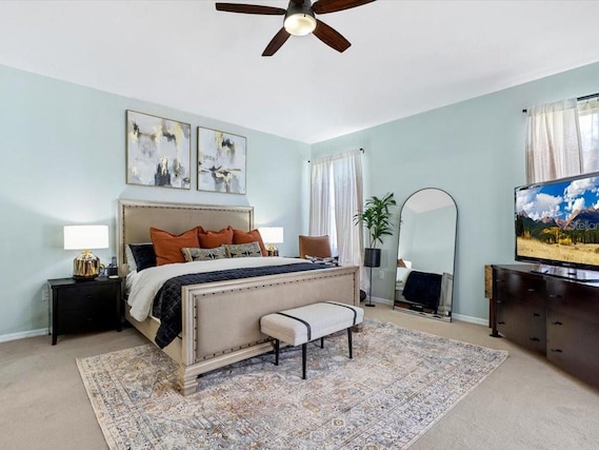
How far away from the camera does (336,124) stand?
495cm

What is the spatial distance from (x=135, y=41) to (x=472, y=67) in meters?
3.25

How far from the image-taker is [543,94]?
11.4ft

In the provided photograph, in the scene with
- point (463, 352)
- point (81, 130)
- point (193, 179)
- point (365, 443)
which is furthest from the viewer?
point (193, 179)

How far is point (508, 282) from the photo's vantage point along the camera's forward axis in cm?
313

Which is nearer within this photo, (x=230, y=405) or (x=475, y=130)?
(x=230, y=405)

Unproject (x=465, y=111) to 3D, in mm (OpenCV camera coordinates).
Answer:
(2089, -1435, 4036)

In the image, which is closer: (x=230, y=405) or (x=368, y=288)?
(x=230, y=405)

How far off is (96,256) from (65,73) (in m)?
2.00

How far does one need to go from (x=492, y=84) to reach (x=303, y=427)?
397 cm

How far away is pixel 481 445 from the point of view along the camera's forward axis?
170 cm

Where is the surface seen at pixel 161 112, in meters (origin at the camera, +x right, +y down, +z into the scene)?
(-1.86, -1.51, 4.10)

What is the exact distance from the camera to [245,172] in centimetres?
504

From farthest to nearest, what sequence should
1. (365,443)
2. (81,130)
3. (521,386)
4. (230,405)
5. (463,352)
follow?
(81,130)
(463,352)
(521,386)
(230,405)
(365,443)

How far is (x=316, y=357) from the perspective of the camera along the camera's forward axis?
8.91 feet

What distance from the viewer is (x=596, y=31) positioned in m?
2.71

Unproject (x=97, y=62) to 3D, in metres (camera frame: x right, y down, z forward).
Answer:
(-2.00, -1.60, 2.99)

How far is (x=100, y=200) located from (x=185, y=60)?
6.30ft

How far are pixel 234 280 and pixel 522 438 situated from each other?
198 centimetres

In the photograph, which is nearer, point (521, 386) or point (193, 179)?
point (521, 386)

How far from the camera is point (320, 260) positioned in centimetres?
461

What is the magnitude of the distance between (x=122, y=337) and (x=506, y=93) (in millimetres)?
5041

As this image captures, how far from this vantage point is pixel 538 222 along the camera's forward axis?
3.03m
